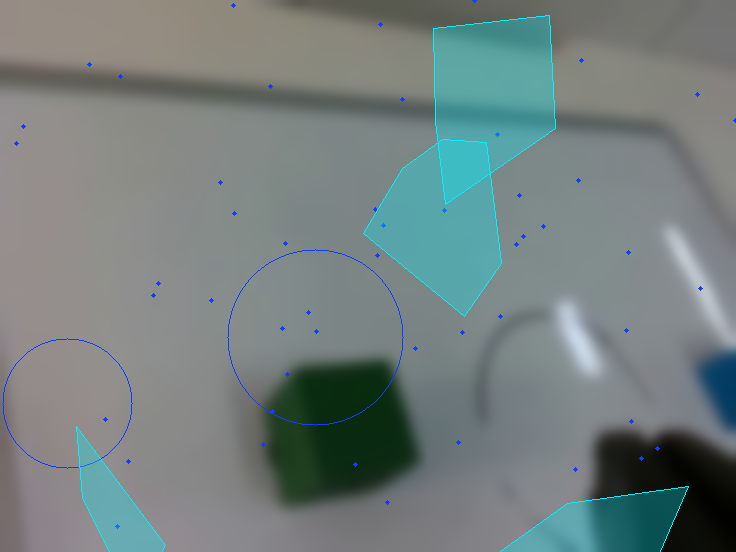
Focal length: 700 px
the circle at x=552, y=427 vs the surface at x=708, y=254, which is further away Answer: the surface at x=708, y=254
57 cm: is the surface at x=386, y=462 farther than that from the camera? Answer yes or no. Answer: no
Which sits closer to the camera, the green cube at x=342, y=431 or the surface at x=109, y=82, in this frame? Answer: the green cube at x=342, y=431
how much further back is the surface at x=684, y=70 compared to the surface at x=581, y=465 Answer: 36.8 cm
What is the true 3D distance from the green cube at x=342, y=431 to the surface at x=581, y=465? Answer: 18.1 cm
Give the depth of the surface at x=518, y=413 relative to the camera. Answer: 41.7 cm
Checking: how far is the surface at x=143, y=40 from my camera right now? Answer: 45.8 cm
